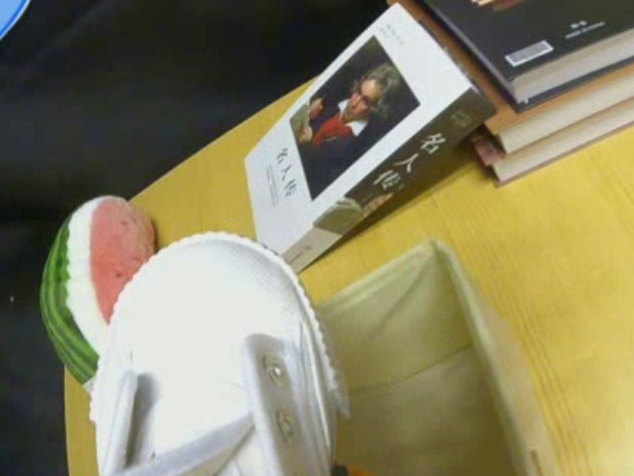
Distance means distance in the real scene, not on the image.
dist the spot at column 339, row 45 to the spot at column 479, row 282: 19.0 inches
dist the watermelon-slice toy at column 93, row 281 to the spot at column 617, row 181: 19.6 inches
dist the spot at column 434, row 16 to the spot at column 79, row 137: 20.8 inches
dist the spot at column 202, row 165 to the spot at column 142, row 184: 6.0 inches
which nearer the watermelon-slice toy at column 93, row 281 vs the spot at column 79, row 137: The watermelon-slice toy at column 93, row 281
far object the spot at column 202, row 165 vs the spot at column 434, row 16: The spot at column 202, row 165
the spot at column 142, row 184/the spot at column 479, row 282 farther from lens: The spot at column 142, row 184
